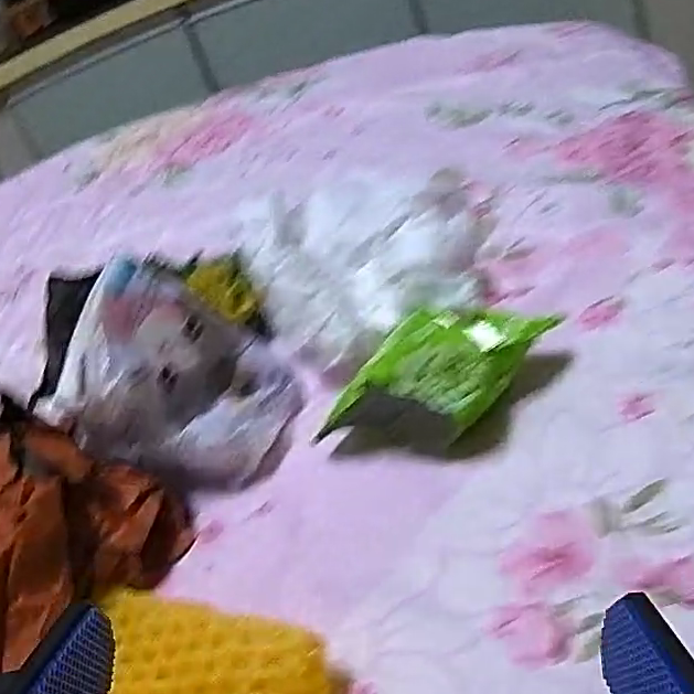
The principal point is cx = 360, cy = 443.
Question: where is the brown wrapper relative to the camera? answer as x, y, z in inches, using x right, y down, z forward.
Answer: -3.0, 1.0, 6.2

